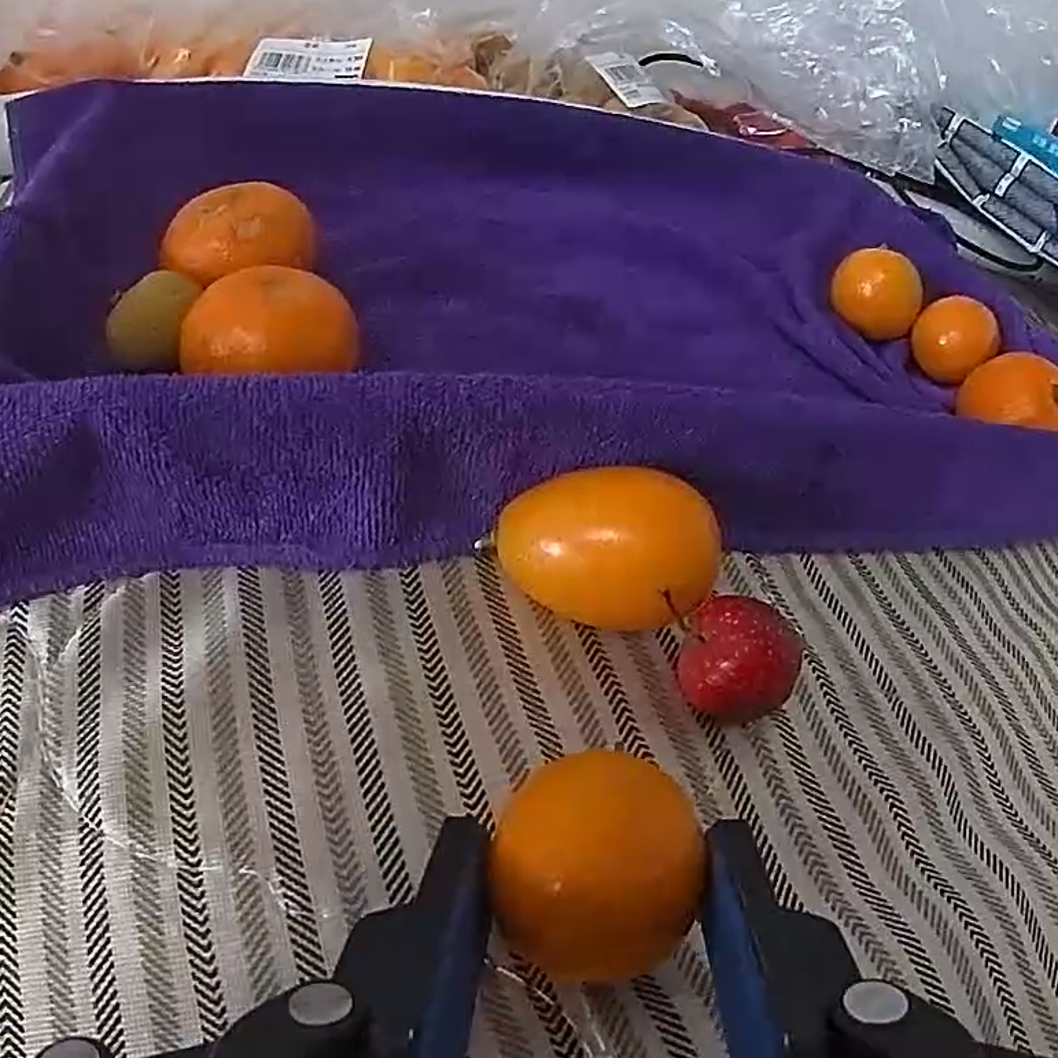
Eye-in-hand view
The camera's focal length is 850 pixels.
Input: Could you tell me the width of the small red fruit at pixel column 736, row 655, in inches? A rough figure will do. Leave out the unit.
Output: 1
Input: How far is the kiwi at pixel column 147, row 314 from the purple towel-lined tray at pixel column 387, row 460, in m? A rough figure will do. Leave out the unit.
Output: 0.08
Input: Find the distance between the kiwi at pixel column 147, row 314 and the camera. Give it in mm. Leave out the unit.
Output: 162
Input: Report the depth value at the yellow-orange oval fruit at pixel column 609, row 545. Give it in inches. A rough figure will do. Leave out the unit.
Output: 6
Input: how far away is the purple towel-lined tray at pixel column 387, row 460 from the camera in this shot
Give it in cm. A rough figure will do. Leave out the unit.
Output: 14
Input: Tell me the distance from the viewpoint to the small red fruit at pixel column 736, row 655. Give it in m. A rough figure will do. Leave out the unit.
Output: 0.15
